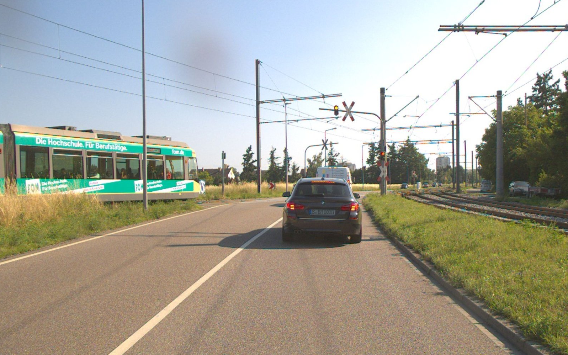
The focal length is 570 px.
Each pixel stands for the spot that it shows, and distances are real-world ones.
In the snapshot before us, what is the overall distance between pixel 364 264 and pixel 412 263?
90 centimetres

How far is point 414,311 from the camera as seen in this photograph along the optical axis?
6.58m

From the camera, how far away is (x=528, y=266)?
7.62m

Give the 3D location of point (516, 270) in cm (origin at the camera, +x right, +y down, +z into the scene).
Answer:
(310, 119, 755)

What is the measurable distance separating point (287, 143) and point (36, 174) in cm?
3546

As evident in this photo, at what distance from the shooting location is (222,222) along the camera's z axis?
18526 millimetres

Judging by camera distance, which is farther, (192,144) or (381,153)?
(381,153)

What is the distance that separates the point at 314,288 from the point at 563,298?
10.6ft

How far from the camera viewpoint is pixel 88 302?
23.2 ft

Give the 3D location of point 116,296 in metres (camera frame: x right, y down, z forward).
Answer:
(-2.10, 1.43, 7.30)

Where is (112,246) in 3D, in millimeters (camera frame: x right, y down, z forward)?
(-3677, 1410, 12534)

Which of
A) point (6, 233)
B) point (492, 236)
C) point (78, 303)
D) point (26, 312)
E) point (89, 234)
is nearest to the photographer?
point (26, 312)

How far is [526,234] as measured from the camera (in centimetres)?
985

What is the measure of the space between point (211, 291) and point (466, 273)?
3.53 metres

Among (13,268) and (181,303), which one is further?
(13,268)

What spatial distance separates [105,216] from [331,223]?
8.71 metres

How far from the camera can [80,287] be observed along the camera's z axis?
8009mm

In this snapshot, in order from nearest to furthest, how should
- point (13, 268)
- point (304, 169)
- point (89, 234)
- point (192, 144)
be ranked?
point (13, 268) → point (89, 234) → point (192, 144) → point (304, 169)

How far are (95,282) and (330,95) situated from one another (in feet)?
123

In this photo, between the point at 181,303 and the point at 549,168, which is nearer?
the point at 181,303

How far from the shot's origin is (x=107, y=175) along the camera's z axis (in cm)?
2730

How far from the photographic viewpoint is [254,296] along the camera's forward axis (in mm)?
7354

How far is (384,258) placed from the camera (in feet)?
35.1
